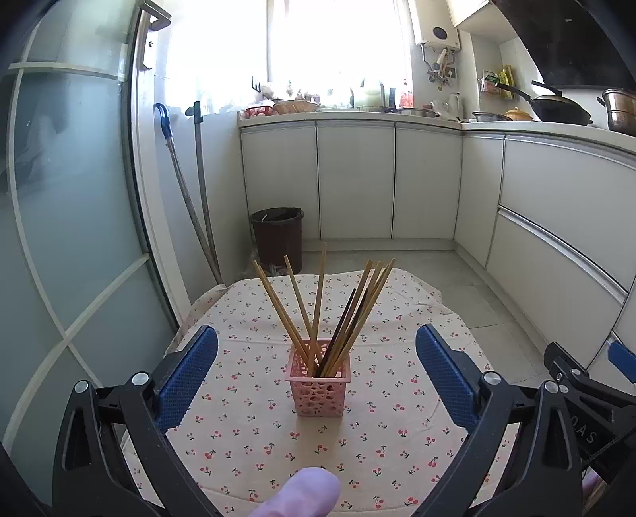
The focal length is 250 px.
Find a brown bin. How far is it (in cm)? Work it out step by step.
Pixel: (278, 239)
Edge pixels: (255, 238), (301, 239)
Apparent span = √((301 - 255)² + (239 - 238)²) = 46 px
True span ≈ 21.7 cm
Depth = focal length × true span / apparent span = 250 × 21.7 / 46 = 117.9 cm
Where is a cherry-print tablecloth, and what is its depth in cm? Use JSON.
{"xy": [247, 418], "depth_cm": 29.8}
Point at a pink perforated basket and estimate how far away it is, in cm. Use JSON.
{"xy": [320, 392], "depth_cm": 27.3}
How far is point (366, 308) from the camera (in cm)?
29.2
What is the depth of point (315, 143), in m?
1.13
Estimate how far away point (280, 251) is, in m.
1.10
